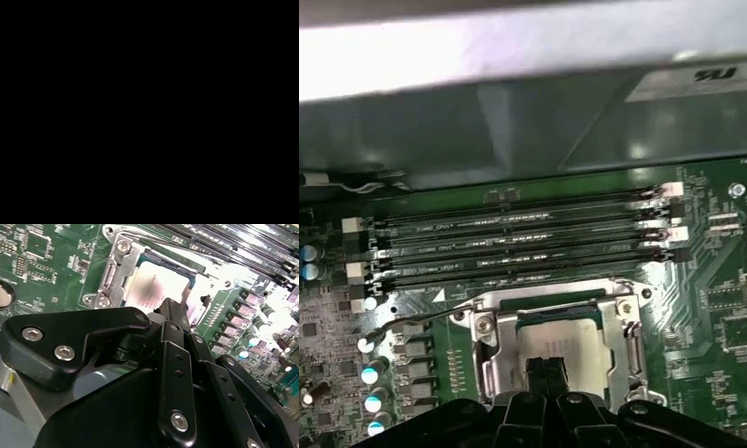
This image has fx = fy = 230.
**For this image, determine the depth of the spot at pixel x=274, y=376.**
218 mm

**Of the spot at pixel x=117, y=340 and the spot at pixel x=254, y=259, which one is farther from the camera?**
The spot at pixel x=254, y=259

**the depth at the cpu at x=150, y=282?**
163 mm

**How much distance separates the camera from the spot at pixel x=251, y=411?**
105 mm

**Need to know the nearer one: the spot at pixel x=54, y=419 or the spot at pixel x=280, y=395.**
The spot at pixel x=54, y=419

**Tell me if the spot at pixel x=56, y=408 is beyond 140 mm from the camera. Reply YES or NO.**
NO

